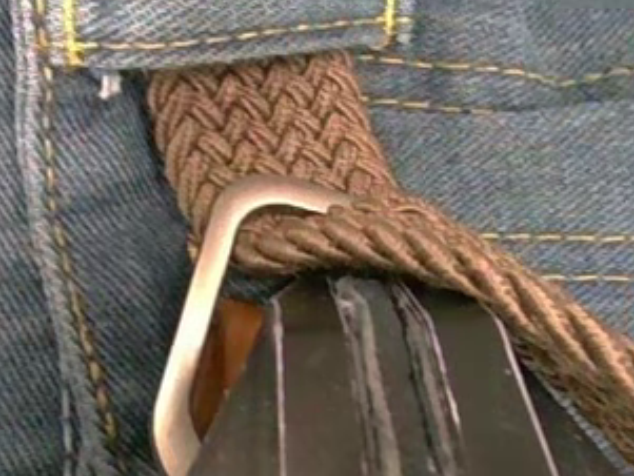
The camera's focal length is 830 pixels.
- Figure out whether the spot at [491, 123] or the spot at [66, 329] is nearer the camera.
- the spot at [66, 329]
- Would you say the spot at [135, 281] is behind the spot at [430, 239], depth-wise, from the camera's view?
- yes
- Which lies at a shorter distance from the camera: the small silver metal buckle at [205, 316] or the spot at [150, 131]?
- the small silver metal buckle at [205, 316]
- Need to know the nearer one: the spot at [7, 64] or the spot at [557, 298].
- the spot at [557, 298]
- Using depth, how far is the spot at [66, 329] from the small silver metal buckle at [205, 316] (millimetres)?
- 25 millimetres
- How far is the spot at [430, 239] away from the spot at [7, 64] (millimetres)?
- 63 millimetres
